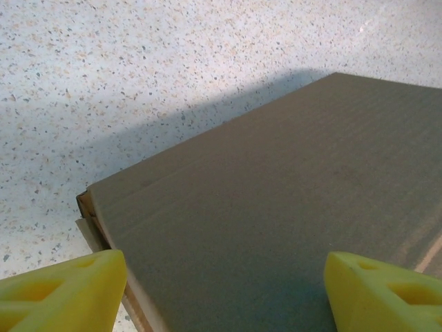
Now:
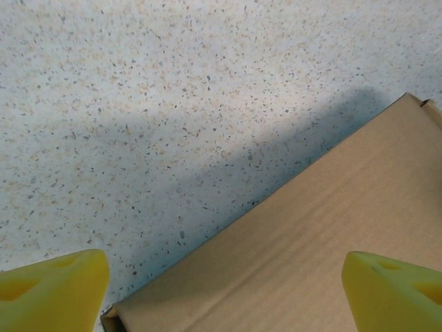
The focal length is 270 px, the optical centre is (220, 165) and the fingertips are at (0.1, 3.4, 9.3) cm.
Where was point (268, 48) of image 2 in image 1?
[199, 23]
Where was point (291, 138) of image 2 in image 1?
[219, 102]
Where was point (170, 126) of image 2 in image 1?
[109, 90]
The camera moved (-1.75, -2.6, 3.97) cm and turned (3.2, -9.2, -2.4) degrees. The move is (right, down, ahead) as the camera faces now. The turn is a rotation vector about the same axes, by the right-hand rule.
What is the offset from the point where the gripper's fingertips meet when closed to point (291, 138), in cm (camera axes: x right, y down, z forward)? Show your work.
Same point in image 1: (219, 102)
Lens distortion: small
Corrected for the turn = (219, 102) rotated by (-3.2, 9.2, 2.4) degrees = (265, 118)
Parallax in x = 265 - 291 = -26 px
Pixels from centre = 265 - 220 = 45 px
Depth = (focal length · move right - pixels from centre · move ahead) / parallax = (270 · (-1.75) - 45 · 3.97) / (-26) = (-472.5 - 178.65) / (-26) = -651.15 / (-26) = 25.0 cm
Right of the camera = (x - centre x) · depth / focal length = (291 - 220) · 25.0 / 270 = 6.6 cm
Down from the camera = (y - centre y) · depth / focal length = (138 - 165) · 25.0 / 270 = -2.5 cm
Offset = (right, down, depth) - fingertips = (6.6, -2.5, 25.0) - (0.1, 3.4, 9.3) = (6.5, -5.9, 15.7) cm
Between the fingers? no
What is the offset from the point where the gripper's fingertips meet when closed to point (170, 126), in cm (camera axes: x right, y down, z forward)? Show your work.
Same point in image 1: (109, 90)
Lens distortion: small
Corrected for the turn = (109, 90) rotated by (-3.2, 9.2, 2.4) degrees = (161, 106)
Parallax in y = 106 - 126 = -20 px
Pixels from centre = 106 - 165 = -59 px
Depth = (focal length · move down - pixels from centre · move ahead) / parallax = (270 · (-2.6) - (-59) · 3.97) / (-20) = (-702 - (-234.23)) / (-20) = -467.77 / (-20) = 23.4 cm
Right of the camera = (x - centre x) · depth / focal length = (170 - 220) · 23.4 / 270 = -4.3 cm
Down from the camera = (y - centre y) · depth / focal length = (126 - 165) · 23.4 / 270 = -3.4 cm
Offset = (right, down, depth) - fingertips = (-4.3, -3.4, 23.4) - (0.1, 3.4, 9.3) = (-4.4, -6.8, 14.1) cm
Between the fingers? no
